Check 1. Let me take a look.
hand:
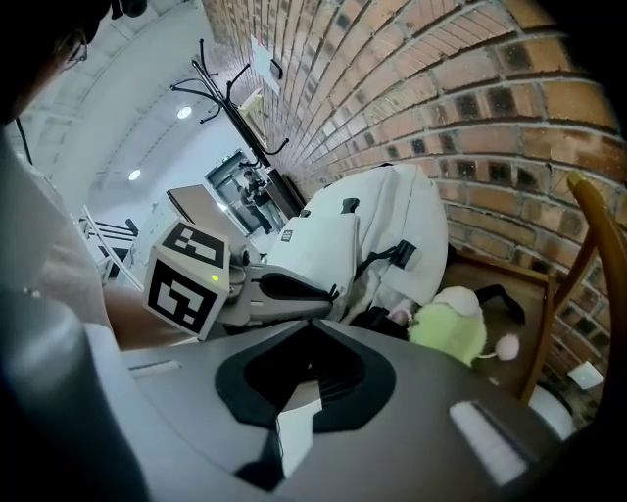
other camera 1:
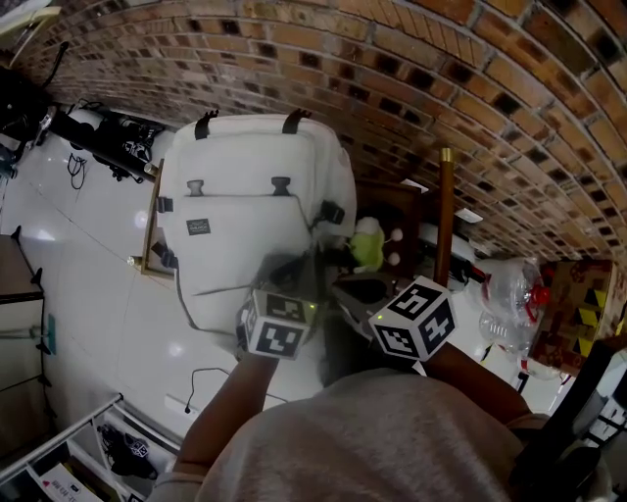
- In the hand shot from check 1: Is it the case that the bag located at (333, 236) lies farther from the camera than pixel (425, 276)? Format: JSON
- {"answer": true}
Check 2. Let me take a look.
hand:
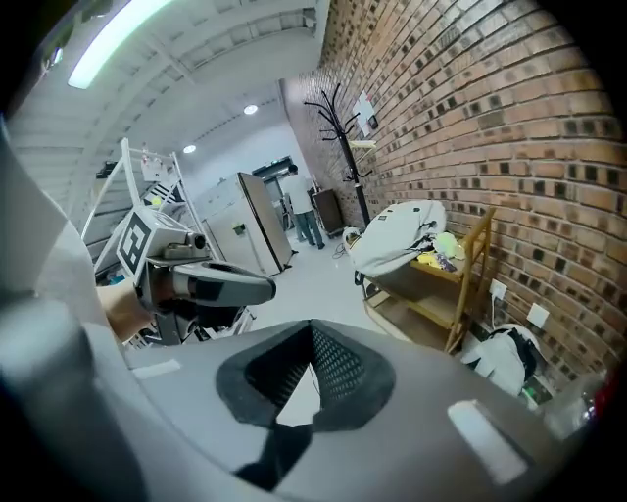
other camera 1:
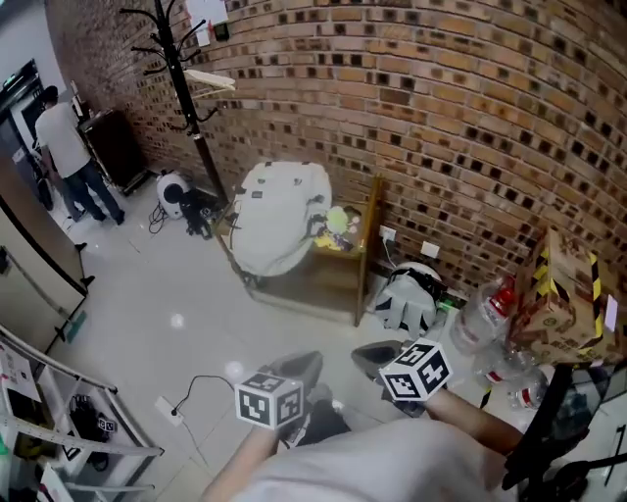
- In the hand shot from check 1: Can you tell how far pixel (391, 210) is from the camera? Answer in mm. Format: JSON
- {"answer_mm": 186}
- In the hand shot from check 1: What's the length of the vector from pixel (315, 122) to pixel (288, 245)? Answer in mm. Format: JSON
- {"answer_mm": 665}
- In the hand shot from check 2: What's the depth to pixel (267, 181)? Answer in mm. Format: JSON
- {"answer_mm": 5739}
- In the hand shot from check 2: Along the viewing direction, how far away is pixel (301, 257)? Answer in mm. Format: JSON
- {"answer_mm": 2918}
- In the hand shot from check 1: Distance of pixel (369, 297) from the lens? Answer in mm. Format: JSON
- {"answer_mm": 183}
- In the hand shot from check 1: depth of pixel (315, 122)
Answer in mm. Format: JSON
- {"answer_mm": 593}
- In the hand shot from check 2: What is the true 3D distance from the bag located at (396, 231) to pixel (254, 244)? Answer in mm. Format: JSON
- {"answer_mm": 2180}
